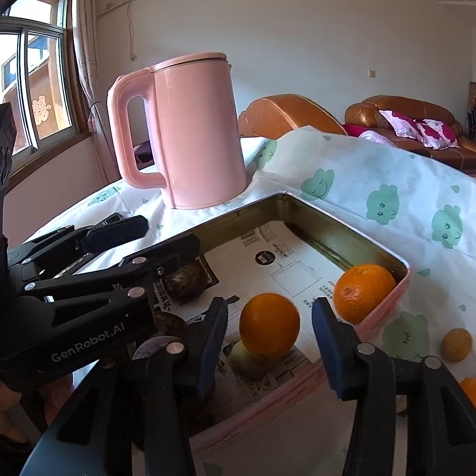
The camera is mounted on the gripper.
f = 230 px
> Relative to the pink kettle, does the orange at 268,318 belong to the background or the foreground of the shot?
The foreground
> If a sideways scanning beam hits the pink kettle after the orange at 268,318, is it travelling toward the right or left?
Left
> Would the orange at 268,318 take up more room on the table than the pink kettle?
No
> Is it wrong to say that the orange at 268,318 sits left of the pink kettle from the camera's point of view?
Yes
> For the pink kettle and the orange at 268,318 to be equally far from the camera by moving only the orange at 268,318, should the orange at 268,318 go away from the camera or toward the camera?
Away from the camera
